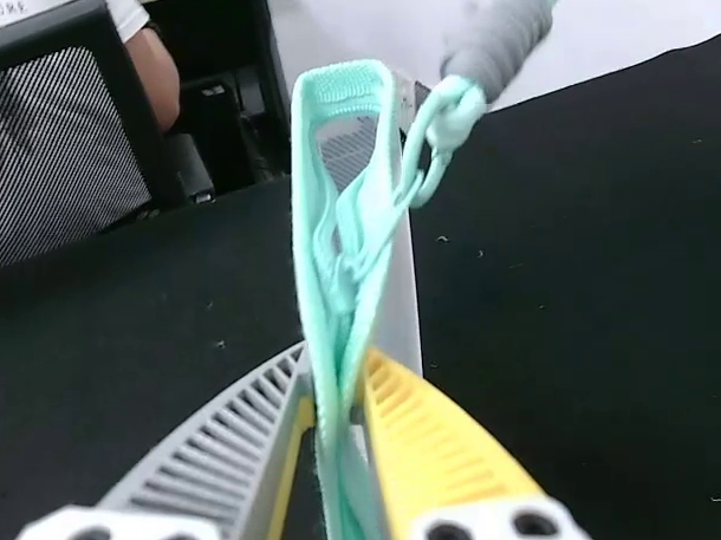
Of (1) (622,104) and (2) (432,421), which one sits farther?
(1) (622,104)

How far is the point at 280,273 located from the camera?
1.315 feet

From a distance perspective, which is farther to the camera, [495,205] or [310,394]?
[495,205]

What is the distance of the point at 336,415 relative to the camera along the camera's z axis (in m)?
0.122

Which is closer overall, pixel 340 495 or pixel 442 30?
pixel 340 495

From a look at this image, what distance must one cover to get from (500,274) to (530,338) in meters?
0.054

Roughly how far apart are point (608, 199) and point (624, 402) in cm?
16.8

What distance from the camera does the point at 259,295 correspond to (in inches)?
15.25

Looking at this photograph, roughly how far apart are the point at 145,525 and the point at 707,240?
39.4cm

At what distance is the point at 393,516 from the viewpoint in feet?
0.282

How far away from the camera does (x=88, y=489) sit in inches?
12.19

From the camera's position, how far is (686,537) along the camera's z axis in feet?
0.830

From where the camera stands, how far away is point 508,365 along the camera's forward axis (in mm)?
319

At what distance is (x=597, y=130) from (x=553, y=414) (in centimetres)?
27.1

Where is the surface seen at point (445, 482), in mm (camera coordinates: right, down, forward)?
(14, 36, 91)

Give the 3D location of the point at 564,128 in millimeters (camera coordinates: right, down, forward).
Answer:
(175, -122, 466)

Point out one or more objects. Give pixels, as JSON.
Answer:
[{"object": "mesh chair", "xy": [58, 145]}]

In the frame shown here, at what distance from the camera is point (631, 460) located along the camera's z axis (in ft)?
0.910
